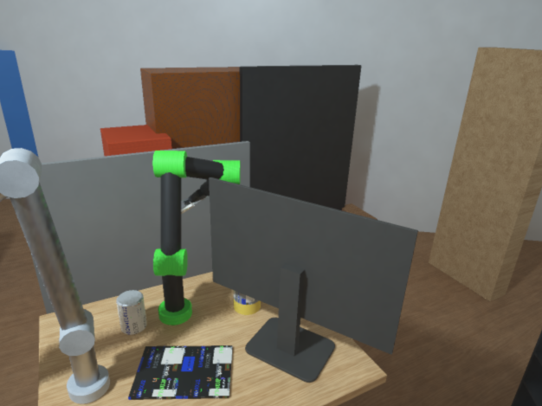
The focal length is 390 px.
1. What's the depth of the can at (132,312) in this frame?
1.10 metres
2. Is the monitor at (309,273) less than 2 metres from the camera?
Yes
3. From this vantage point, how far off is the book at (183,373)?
1.01 metres
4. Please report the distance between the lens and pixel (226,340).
1.13 metres
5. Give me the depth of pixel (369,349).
2.16 metres
